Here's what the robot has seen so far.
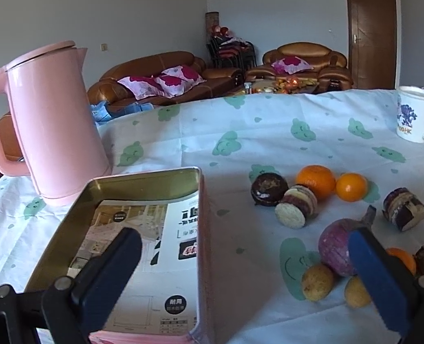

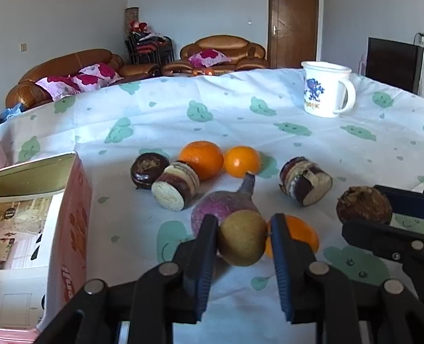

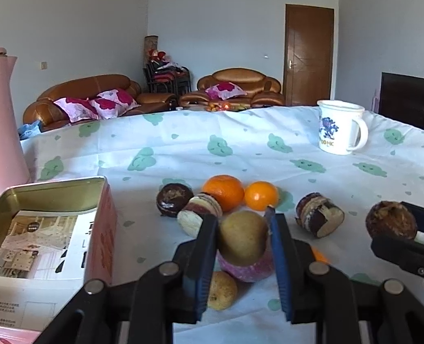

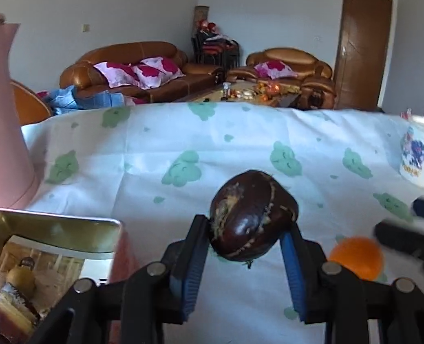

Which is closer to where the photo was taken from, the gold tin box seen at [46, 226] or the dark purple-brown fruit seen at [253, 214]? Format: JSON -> {"estimate": "dark purple-brown fruit"}
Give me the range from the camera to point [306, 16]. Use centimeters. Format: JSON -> {"estimate_cm": 330.6}
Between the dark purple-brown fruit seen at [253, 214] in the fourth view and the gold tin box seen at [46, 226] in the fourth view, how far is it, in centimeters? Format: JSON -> {"estimate_cm": 18.3}
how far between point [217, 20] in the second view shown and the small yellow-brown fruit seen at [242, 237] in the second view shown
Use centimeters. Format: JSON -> {"estimate_cm": 444.2}
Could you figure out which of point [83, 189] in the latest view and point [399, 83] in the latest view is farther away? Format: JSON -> {"estimate": "point [399, 83] in the latest view"}
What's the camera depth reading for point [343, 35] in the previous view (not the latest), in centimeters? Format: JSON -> {"estimate_cm": 321.5}
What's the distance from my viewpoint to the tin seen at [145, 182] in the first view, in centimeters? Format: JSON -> {"estimate_cm": 29.9}
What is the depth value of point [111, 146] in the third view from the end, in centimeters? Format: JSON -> {"estimate_cm": 35.5}
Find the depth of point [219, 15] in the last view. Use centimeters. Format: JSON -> {"estimate_cm": 387.5}
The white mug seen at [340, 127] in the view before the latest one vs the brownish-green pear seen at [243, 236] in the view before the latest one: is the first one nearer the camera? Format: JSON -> {"estimate": false}
